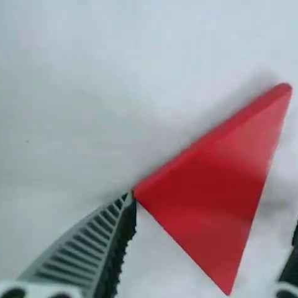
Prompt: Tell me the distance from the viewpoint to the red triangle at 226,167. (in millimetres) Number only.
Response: 111

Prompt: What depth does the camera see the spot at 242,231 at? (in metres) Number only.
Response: 0.125

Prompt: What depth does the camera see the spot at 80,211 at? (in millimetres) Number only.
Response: 125

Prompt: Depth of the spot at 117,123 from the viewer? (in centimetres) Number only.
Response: 10.9

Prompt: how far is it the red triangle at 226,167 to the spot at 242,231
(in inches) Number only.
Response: 1.4

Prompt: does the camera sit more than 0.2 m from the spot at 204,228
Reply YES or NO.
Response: NO.

